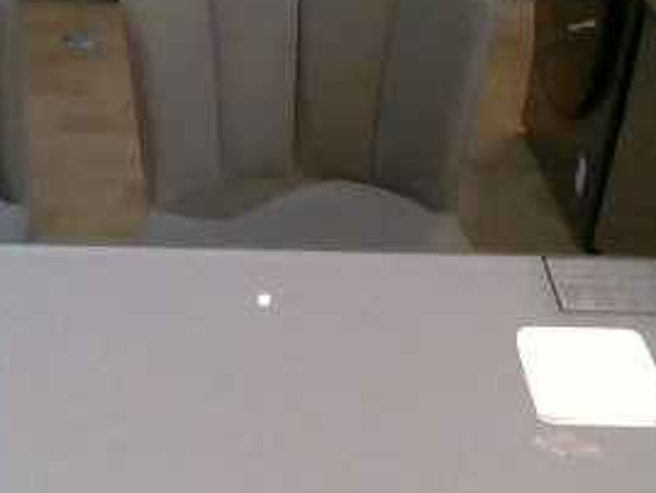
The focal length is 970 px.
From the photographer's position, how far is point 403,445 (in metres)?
0.62

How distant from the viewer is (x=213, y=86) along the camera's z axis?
4.056ft

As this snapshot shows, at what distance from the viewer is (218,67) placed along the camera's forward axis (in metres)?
1.23

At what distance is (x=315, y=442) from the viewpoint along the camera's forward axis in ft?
2.02

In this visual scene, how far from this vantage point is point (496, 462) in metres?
0.61

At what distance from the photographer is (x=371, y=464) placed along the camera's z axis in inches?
23.81

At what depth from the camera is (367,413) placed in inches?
25.37

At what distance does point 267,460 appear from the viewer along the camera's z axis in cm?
60.0

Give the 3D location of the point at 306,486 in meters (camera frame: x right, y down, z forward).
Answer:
(-0.014, 0.145, 0.584)

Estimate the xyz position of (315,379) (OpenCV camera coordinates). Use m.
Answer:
(-0.010, 0.092, 0.670)

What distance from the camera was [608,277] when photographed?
31.28 inches
